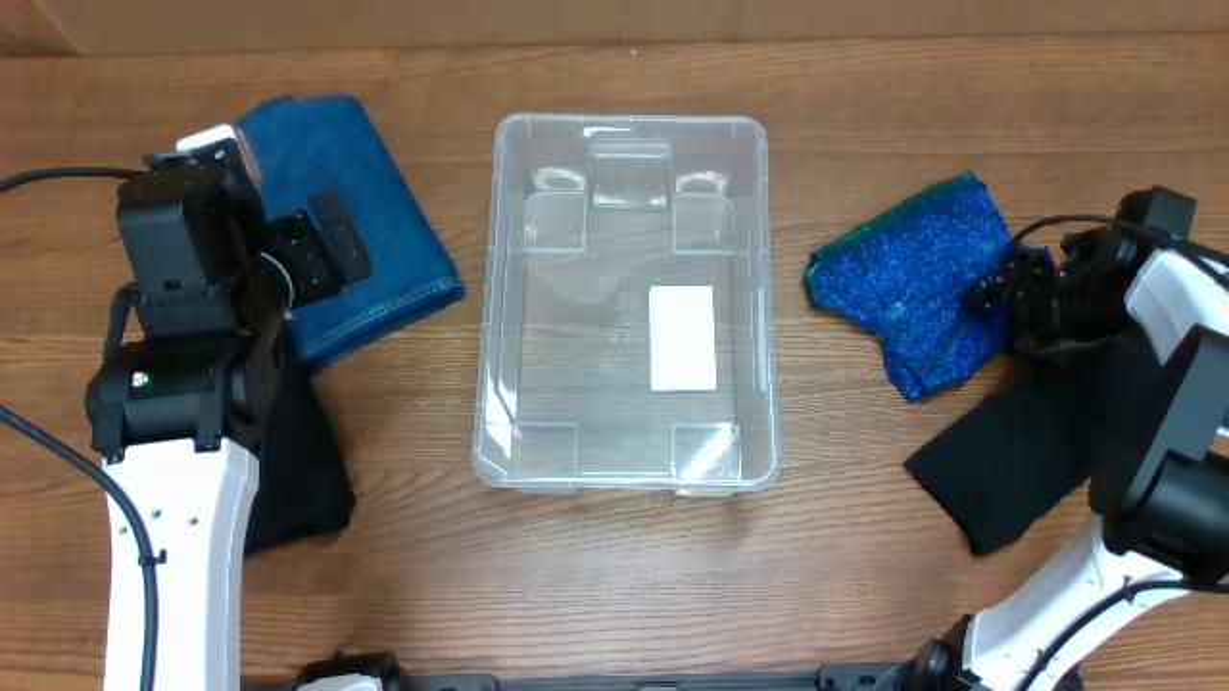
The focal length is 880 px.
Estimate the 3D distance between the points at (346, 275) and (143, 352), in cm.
19.6
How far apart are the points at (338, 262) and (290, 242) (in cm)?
4.1
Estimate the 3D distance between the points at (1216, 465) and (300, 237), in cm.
58.9
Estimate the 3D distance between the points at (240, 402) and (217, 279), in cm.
7.4
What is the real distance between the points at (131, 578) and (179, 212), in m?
0.19
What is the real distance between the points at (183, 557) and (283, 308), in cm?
20.4
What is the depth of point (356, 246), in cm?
63.5
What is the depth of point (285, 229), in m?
0.60
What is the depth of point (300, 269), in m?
0.62
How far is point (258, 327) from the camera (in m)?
0.50
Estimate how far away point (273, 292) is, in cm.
56.7
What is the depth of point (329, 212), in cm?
62.7
